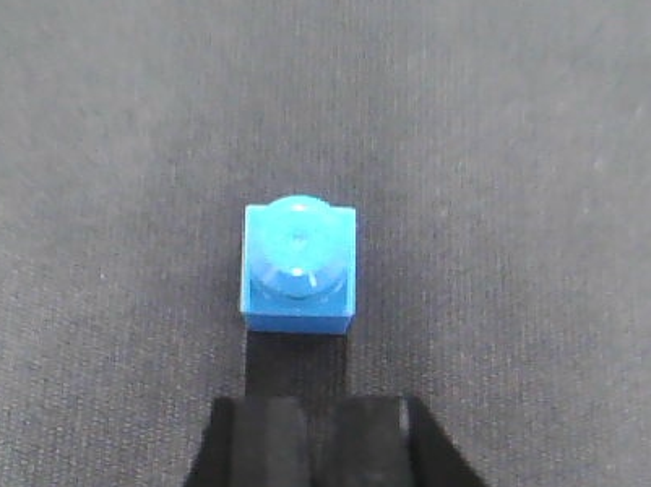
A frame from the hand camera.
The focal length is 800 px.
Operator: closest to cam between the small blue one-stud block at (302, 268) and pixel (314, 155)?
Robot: Pretty sure it's the small blue one-stud block at (302, 268).
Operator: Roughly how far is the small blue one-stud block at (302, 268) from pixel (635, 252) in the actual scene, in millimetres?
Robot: Around 127 millimetres, point to point.
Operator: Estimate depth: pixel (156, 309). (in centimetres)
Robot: Roughly 26.1 centimetres from the viewpoint.
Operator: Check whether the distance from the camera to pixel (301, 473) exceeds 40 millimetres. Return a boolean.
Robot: True
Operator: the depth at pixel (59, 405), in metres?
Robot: It's roughly 0.252 metres from the lens.
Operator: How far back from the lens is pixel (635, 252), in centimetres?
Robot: Pixel (635, 252) sits about 27.7 centimetres away.
